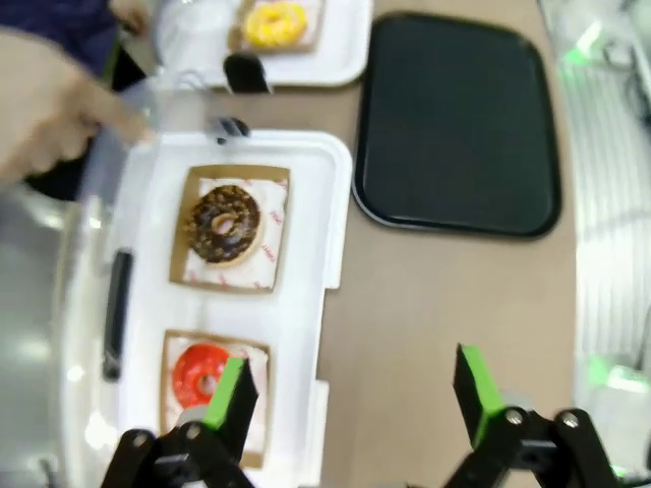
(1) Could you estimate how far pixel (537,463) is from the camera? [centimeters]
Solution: 8.4
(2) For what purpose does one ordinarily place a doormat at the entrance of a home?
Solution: A doormat allows people to wipe dirt and moisture from their shoes before entering.
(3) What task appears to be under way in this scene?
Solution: Serving or handling food items
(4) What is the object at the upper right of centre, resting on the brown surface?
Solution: It is an empty black tray with rounded corners.
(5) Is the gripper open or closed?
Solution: The gripper is open, with its two jaws held apart.
